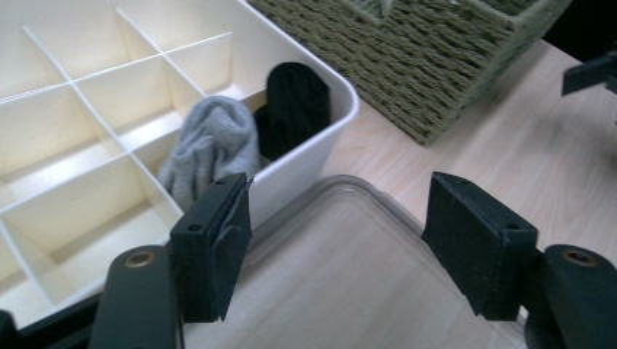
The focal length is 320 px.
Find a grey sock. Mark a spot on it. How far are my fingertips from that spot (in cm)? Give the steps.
Where the fingertips would meet: pixel (336, 195), depth ≈ 11.4 cm
Grey sock: pixel (214, 151), depth ≈ 15.6 cm
Ahead = object depth - fingertip depth = 15.6 - 11.4 = 4.2 cm
Right of the fingertips ≈ -5.6 cm
Down from the fingertips ≈ -1.9 cm
Straight-line distance = √(ahead² + right² + down²) = √(4.2² + (-5.6)² + (-1.9)²) = 7.3 cm
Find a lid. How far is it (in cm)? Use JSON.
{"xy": [345, 285], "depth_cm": 19.8}
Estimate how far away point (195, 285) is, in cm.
6.8
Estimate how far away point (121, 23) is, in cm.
23.3
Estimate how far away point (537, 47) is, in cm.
46.5
